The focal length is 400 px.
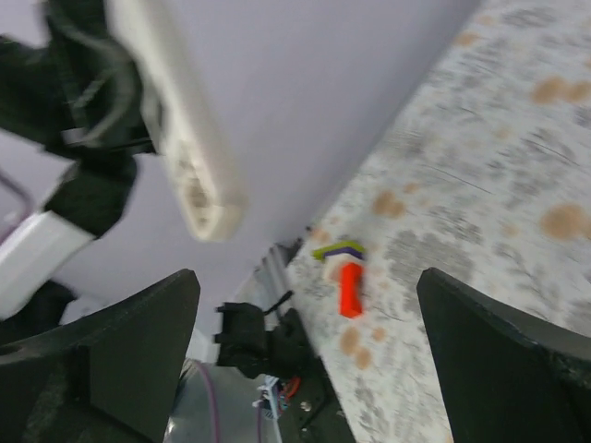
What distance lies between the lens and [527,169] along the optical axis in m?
0.440

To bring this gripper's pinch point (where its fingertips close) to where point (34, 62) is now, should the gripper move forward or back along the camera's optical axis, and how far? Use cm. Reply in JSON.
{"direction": "forward", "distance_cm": 15.5}

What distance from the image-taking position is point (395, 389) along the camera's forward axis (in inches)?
17.87

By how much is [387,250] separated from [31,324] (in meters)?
0.457

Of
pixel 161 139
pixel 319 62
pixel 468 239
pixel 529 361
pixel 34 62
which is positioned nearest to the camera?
pixel 529 361

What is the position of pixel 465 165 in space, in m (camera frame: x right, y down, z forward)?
(0.226, -0.074, 0.520)

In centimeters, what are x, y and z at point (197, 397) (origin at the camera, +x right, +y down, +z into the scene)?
(-20.8, 37.3, 84.7)

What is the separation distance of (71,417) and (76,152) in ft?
1.037

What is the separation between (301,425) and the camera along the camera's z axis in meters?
0.549

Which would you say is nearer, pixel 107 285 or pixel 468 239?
pixel 468 239

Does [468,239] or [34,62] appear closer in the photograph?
[34,62]

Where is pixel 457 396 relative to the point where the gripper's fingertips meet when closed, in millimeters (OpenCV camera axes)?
(41, 29, -40)

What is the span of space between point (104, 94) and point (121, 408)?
0.625 ft

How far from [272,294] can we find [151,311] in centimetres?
68.8

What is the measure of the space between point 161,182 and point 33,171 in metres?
0.207

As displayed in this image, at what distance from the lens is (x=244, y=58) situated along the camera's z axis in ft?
2.271

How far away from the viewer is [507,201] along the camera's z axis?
17.49 inches

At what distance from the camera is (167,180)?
2.480ft

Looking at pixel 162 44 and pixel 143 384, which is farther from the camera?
pixel 162 44

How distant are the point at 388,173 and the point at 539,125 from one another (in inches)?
9.58

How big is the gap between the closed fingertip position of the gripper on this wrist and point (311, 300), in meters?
0.536

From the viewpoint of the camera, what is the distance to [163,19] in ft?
0.546

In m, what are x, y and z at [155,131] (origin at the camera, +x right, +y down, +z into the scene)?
(-0.067, -0.043, 0.193)

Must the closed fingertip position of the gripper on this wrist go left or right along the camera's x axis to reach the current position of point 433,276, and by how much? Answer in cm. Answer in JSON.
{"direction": "right", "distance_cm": 4.1}

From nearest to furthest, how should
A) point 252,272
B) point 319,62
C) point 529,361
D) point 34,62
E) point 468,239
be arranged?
1. point 529,361
2. point 34,62
3. point 468,239
4. point 319,62
5. point 252,272

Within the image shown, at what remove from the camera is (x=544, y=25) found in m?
0.515

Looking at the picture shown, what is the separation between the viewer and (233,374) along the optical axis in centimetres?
76.7
